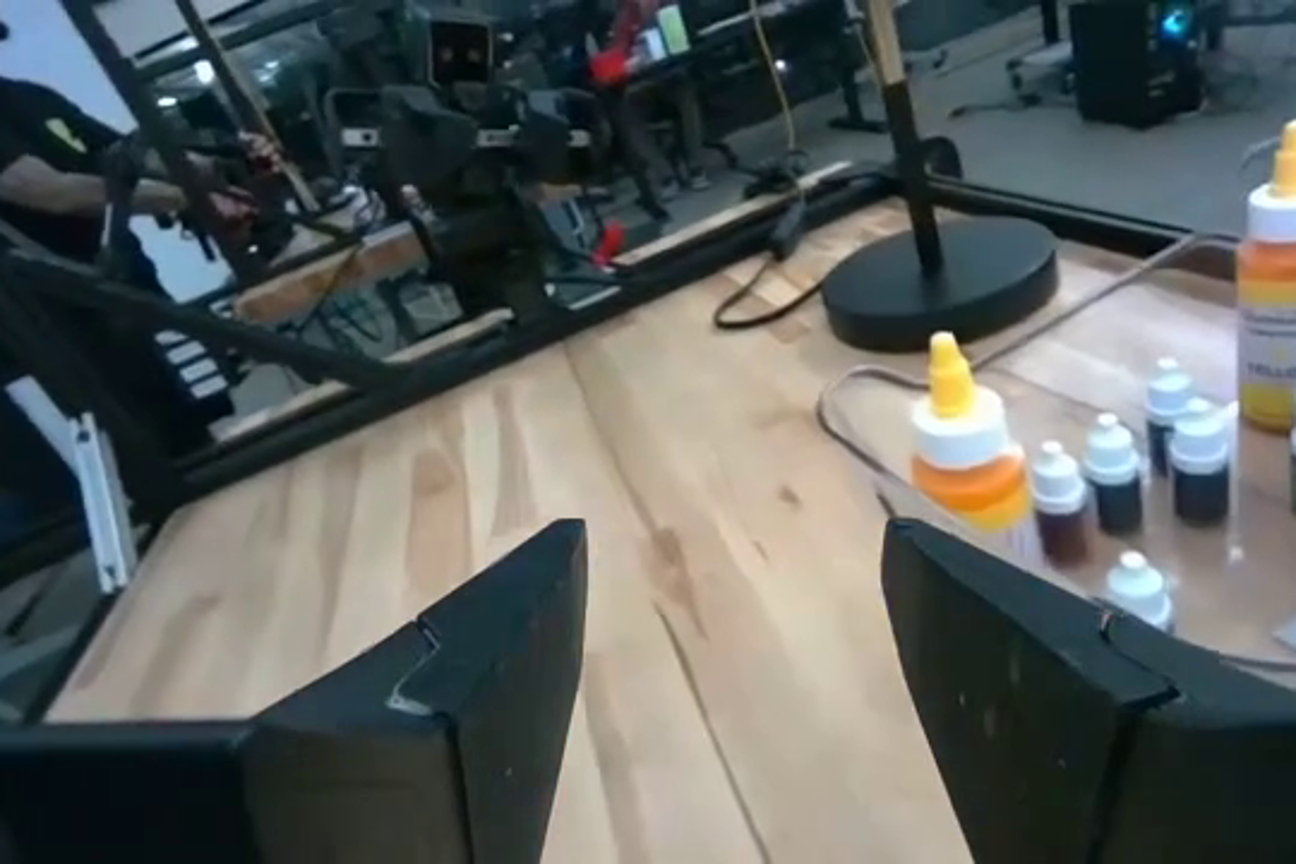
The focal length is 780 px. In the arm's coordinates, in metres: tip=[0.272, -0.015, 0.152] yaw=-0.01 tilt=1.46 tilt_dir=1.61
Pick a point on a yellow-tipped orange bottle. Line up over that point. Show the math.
Yellow-tipped orange bottle: pixel (966, 464)
Where the gripper would land: below the image
Gap right in the image ≈ 0.052 m
Gap up in the image ≈ 0.119 m
Image right, in the arm's axes = (cos(yaw), sin(yaw)) = (cos(-0.01), sin(-0.01)) = (1.000, -0.010)
Image up, in the arm's axes = (-sin(yaw), cos(yaw)) = (0.010, 1.000)
Move = gap right × image right + gap up × image up = 0.052 × (1.000, -0.010) + 0.119 × (0.010, 1.000) = (0.053, 0.118) m
Goal = tip + move = (0.272, -0.015) + (0.053, 0.118) = (0.325, 0.103) m
Distance to move = √(0.053² + 0.118²) = 0.129 m
Lined up before the move (within 0.02 m)? 0.129 ≥ 0.02, so no
